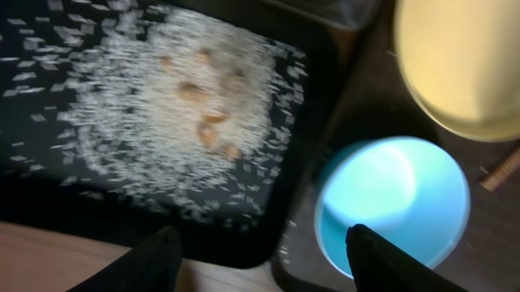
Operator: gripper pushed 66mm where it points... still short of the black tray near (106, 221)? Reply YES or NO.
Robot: YES
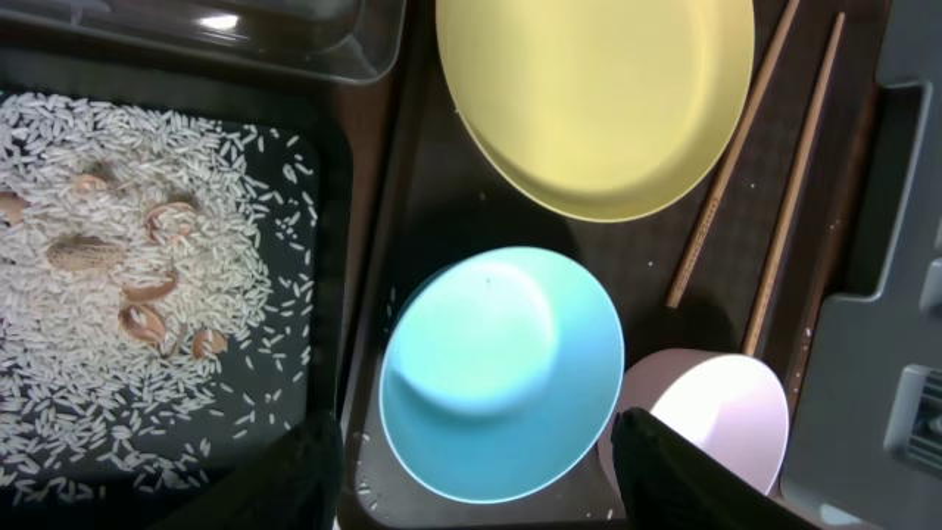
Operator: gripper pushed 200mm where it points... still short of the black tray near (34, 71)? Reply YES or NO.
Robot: NO
